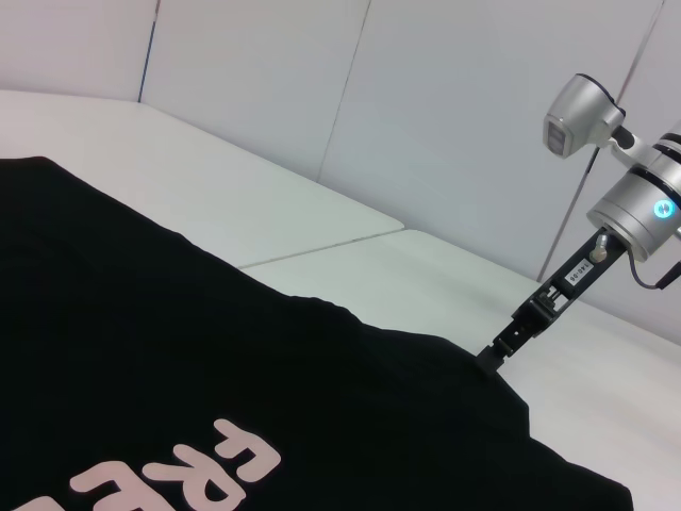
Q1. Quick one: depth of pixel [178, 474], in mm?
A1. 329

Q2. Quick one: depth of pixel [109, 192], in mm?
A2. 687

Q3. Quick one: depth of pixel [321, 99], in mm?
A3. 977

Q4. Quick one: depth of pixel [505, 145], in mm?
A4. 858

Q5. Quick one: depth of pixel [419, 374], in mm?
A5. 495

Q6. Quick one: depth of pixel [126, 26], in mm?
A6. 1044

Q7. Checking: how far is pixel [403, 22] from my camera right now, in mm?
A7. 890

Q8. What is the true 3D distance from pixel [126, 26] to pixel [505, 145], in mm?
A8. 628

